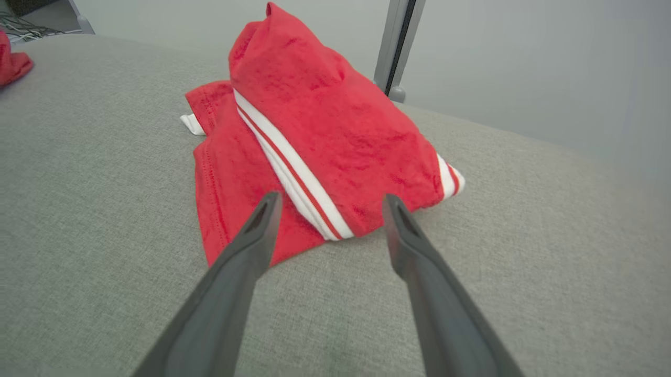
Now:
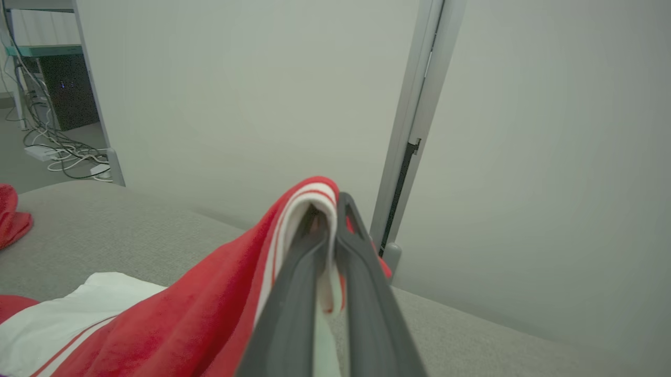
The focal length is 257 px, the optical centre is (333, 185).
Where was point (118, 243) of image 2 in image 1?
[127, 68]
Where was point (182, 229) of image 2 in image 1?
[187, 58]
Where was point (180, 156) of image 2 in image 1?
[159, 12]
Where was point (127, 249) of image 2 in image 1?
[138, 72]
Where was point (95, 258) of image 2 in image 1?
[110, 80]
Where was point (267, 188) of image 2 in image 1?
hidden
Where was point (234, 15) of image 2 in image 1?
out of view
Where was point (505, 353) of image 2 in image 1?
[502, 138]
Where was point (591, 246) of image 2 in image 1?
[593, 75]
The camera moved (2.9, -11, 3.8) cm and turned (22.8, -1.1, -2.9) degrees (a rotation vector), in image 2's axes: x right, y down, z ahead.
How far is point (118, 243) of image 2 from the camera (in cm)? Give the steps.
In image 1: (127, 68)
Lens distortion: too large to triangulate
Depth ≈ 35.1 cm
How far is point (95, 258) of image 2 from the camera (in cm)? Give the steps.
In image 1: (110, 80)
Lens distortion: too large to triangulate
Depth ≈ 32.0 cm
